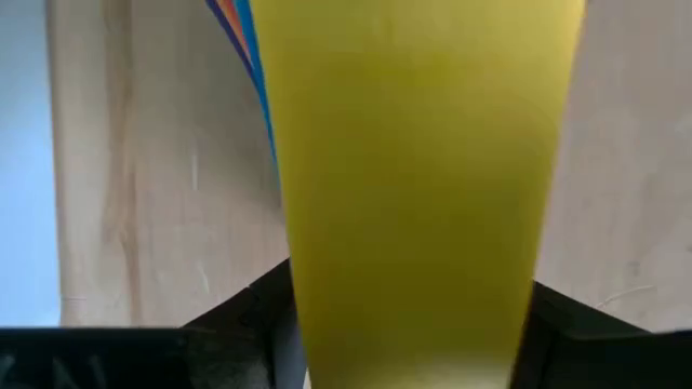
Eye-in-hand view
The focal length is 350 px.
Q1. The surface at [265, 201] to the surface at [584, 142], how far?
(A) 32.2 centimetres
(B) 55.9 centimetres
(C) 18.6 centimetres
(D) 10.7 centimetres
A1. (D)

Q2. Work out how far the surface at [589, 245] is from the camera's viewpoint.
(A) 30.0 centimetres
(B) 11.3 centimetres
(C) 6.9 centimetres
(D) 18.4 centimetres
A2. (B)

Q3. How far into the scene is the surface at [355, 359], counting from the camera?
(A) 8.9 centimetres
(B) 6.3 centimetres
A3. (B)

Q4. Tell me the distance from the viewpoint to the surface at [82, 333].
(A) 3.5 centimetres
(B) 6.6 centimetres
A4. (A)

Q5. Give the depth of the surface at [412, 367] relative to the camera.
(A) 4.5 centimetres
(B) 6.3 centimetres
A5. (B)

